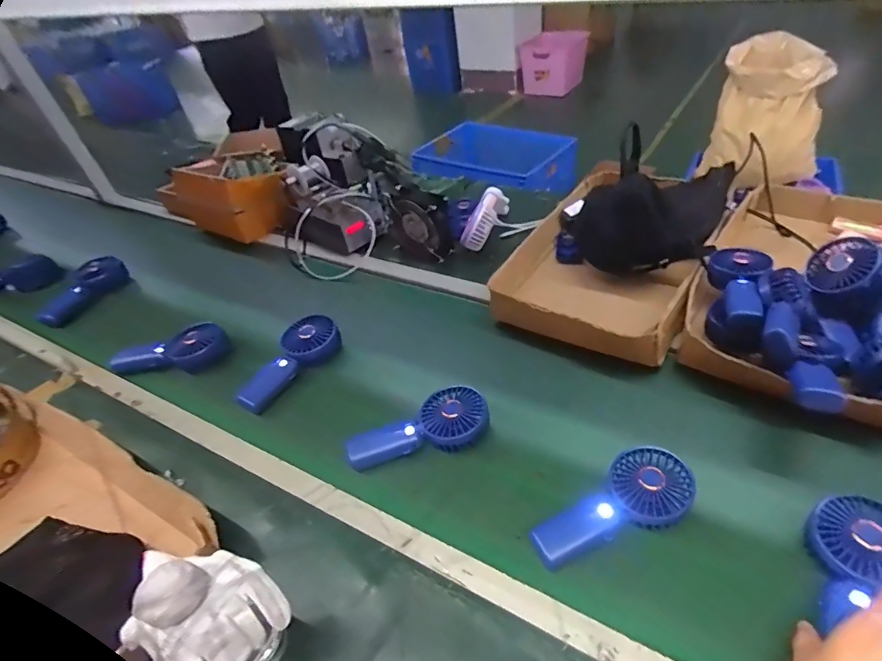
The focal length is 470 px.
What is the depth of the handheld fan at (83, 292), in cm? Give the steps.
Endpoints: (37, 319), (123, 262)
Actual size ≈ 19.6 cm
Apparent size = √((123 - 37)² + (319 - 262)²) = 103 px
Depth = focal length · actual size / apparent size = 470 · 19.6 / 103 = 89.4 cm
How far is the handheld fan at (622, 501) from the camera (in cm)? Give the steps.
Endpoints: (529, 536), (692, 472)
Actual size ≈ 18.8 cm
Apparent size = √((692 - 529)² + (536 - 472)²) = 175 px
Depth = focal length · actual size / apparent size = 470 · 18.8 / 175 = 50.5 cm
